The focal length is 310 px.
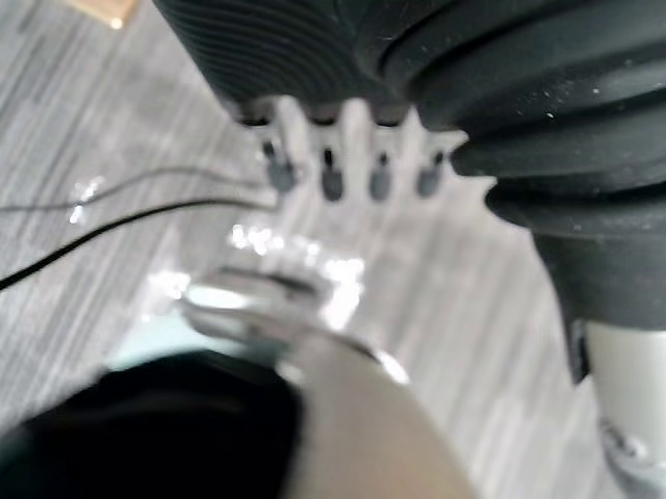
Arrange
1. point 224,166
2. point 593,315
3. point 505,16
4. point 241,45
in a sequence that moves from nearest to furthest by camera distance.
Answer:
point 505,16 → point 241,45 → point 593,315 → point 224,166

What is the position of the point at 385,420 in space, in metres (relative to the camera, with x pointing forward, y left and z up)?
(0.147, -0.020, -0.076)

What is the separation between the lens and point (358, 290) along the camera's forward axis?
2.055ft

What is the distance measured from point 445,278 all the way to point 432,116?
626 millimetres

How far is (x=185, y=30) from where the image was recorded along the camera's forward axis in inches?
2.84

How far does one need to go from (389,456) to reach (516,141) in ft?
0.41

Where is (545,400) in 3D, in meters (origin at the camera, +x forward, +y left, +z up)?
(0.720, -0.464, -0.324)

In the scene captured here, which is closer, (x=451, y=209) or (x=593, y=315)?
(x=593, y=315)

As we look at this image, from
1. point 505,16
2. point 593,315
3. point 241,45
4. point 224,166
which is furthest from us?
point 224,166

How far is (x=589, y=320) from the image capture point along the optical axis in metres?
0.10

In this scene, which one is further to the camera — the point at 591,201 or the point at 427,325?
the point at 427,325

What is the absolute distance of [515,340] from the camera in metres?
0.69

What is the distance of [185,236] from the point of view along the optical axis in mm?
576

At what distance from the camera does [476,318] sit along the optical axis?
67.6 centimetres

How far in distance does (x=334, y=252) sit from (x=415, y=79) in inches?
21.49

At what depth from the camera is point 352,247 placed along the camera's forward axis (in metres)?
0.62

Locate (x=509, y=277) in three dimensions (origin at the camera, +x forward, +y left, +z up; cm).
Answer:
(67.8, -35.9, -3.8)

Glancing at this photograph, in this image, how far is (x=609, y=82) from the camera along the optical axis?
0.05m

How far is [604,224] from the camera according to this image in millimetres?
63

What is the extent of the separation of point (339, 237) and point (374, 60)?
54.5cm

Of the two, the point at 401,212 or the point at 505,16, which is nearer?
the point at 505,16

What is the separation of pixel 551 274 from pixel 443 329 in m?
0.60

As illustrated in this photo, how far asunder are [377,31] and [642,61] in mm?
44
